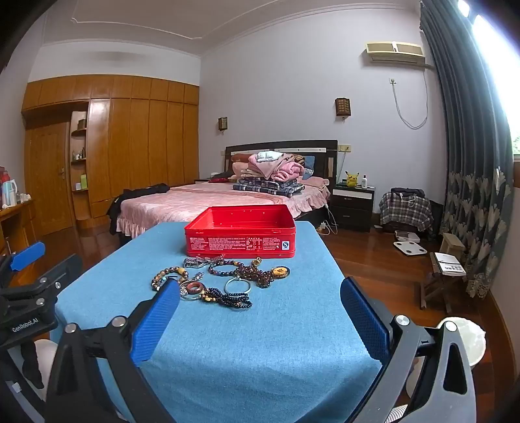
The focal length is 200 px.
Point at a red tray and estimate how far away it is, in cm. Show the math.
Location: (230, 231)
Endpoints: (185, 233), (295, 230)
Size in pixels = √((295 - 185)² + (233 - 230)²) = 110 px
Actual size ≈ 23.6 cm
Depth = focal length · actual size / size in pixels = 200 · 23.6 / 110 = 42.9 cm
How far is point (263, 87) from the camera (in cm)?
267.0
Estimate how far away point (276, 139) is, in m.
2.798
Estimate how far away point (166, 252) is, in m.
0.454
